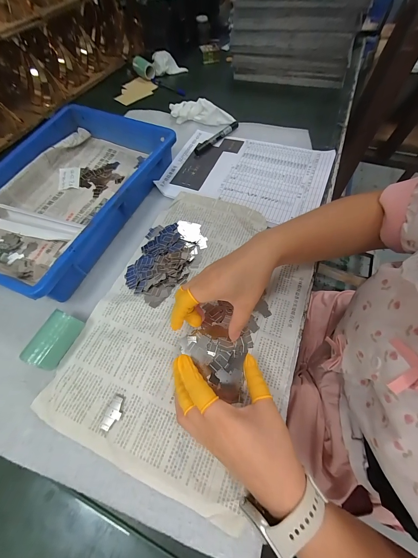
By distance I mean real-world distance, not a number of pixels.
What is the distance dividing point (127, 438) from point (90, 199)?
387 mm

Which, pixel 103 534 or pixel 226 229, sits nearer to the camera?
pixel 103 534

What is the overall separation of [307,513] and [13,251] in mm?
491

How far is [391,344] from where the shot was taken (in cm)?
20.7

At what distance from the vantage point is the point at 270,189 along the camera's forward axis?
41.4 centimetres

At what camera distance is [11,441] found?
245mm

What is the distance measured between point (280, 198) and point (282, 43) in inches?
17.83

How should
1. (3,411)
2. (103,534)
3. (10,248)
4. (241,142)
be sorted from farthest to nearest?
(241,142) → (10,248) → (3,411) → (103,534)

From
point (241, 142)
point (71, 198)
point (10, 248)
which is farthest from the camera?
point (241, 142)

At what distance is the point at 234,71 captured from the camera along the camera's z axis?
0.63 metres

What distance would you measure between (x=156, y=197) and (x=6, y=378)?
1.125 feet

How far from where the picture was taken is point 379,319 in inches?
8.95

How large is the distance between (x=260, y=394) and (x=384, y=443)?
107 millimetres

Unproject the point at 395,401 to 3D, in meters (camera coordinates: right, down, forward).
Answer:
(0.159, 0.104, 0.193)

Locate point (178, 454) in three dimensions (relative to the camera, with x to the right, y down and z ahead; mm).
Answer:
(-33, 187, 241)

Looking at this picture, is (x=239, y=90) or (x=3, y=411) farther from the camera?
(x=239, y=90)

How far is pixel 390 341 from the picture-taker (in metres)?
0.21

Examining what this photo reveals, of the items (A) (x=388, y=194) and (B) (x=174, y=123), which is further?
(B) (x=174, y=123)

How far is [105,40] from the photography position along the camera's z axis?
0.74 m

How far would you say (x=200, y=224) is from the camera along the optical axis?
385 mm

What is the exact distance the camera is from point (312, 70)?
1.893 ft

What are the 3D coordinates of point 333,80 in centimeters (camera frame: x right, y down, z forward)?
(31.2, -50.0, 57.0)

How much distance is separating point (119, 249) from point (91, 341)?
14.9cm
